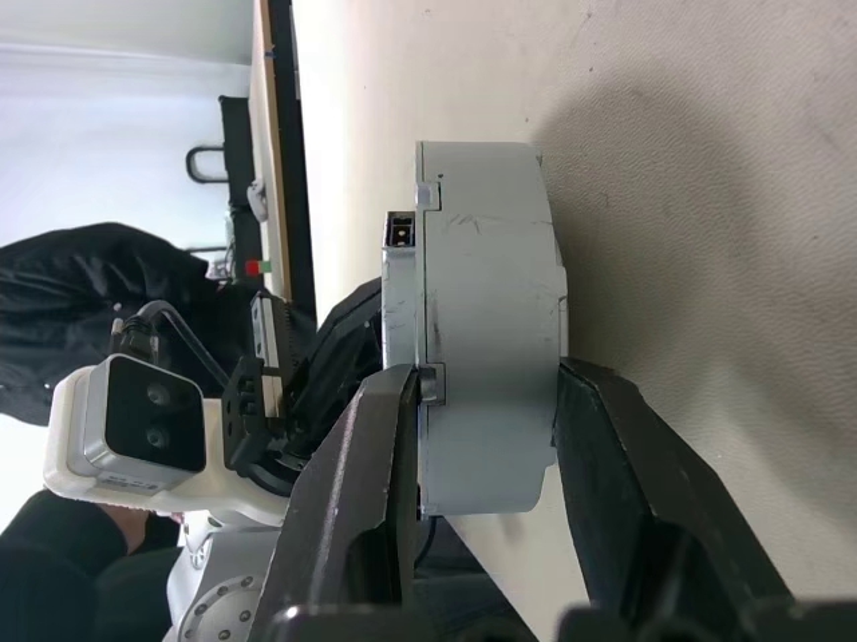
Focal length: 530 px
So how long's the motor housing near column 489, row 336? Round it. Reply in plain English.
It's about 8 centimeters long.
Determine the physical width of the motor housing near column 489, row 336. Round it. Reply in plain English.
The motor housing near column 489, row 336: about 3 centimeters.
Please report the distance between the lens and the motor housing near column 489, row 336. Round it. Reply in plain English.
Looks like 9 centimeters.
